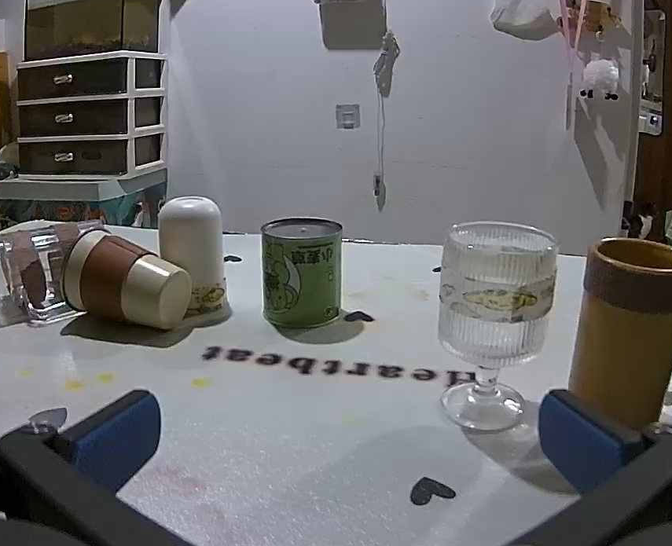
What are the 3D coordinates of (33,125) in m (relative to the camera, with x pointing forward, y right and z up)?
(1.227, -0.723, 0.344)

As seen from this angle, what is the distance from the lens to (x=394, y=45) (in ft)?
4.037

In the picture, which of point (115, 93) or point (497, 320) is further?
point (115, 93)

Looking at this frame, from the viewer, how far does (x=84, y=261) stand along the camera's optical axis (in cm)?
48.1

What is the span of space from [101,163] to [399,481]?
1130 millimetres

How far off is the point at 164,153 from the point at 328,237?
3.397 feet

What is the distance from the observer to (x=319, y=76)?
128.7 cm

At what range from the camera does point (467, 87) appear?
122.7 centimetres

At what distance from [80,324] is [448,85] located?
3.250 feet

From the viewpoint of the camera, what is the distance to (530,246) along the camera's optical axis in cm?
33.1

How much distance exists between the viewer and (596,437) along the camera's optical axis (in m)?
0.102

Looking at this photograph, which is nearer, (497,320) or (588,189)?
(497,320)

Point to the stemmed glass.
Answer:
(492, 326)

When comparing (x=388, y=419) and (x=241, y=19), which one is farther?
(x=241, y=19)

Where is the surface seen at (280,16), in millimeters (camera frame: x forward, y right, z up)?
(1257, -132, 592)

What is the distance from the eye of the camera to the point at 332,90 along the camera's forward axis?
4.239 ft

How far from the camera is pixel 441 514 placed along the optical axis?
11.15 inches

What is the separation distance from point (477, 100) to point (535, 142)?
160mm
